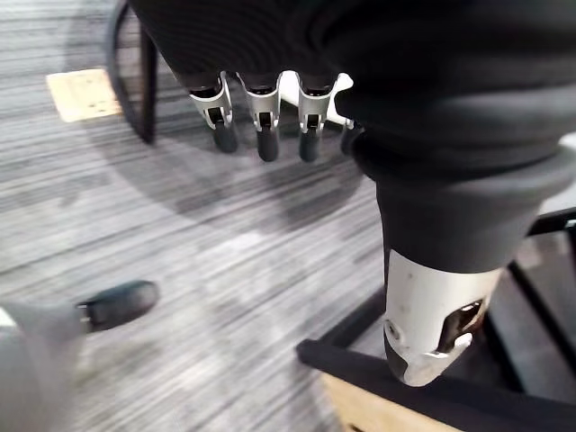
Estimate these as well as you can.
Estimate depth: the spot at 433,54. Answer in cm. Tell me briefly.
Close to 4.3 centimeters.

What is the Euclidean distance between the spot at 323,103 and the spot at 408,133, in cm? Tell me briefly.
Close to 10.6 centimeters.

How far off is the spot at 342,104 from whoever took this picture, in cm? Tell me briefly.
Close to 6.4 centimeters.

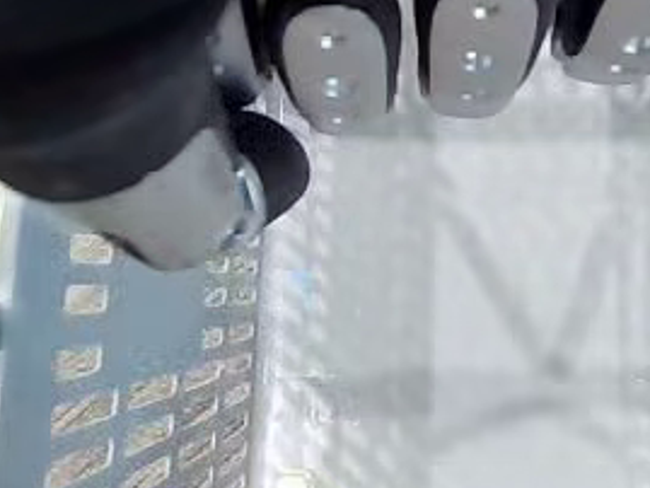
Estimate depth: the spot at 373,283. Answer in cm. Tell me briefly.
Close to 33.6 centimeters.

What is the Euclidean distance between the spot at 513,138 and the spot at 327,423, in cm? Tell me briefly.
Close to 15.7 centimeters.

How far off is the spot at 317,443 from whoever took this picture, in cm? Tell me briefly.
Close to 33.4 centimeters.

